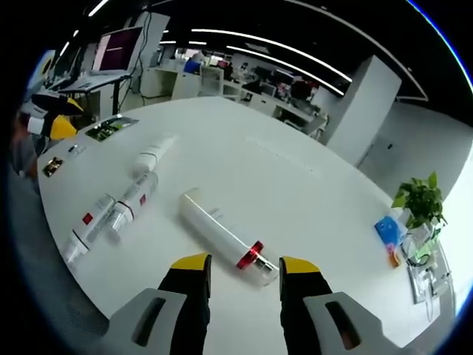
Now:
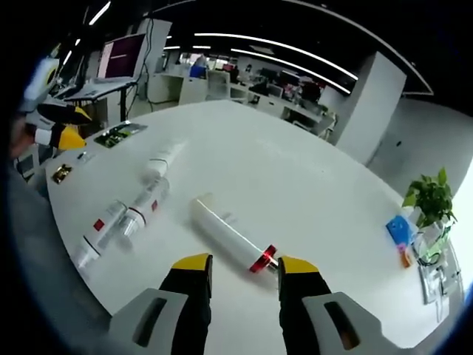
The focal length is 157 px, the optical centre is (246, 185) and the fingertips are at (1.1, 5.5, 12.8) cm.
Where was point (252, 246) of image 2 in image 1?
[239, 242]
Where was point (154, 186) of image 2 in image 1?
[142, 180]
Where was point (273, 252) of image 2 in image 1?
[260, 248]
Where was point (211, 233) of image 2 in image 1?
[199, 228]
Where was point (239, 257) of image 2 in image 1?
[226, 253]
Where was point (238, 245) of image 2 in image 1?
[225, 240]
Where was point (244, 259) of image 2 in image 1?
[231, 255]
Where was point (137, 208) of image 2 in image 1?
[126, 201]
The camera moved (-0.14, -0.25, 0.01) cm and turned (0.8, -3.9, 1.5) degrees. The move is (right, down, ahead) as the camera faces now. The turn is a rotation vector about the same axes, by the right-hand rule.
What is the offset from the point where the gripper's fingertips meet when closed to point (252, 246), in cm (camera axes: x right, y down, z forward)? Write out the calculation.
In image 1: (239, 242)
Lens distortion: small
With the camera's turn undone = (239, 242) rotated by (-0.8, 3.9, -1.5) degrees = (251, 244)
Shift in y = 244 − 246 = -2 px, too small to triangulate
Estimated depth ≈ 17.7 cm
Right of the camera ≈ 0.7 cm
Down from the camera ≈ 7.3 cm
From the fingertips = (right, down, depth) − fingertips = (0.7, 7.3, 17.7) − (1.1, 5.5, 12.8) = (-0.4, 1.8, 4.9) cm
Between the fingers? no
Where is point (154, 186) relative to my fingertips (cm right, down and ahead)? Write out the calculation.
In image 1: (142, 180)
Lens distortion: too large to triangulate
Estimated depth ≈ 21.2 cm
Right of the camera ≈ -14.3 cm
Down from the camera ≈ 0.2 cm
From the fingertips = (right, down, depth) − fingertips = (-14.3, 0.2, 21.2) − (1.1, 5.5, 12.8) = (-15.4, -5.3, 8.4) cm
Between the fingers? no
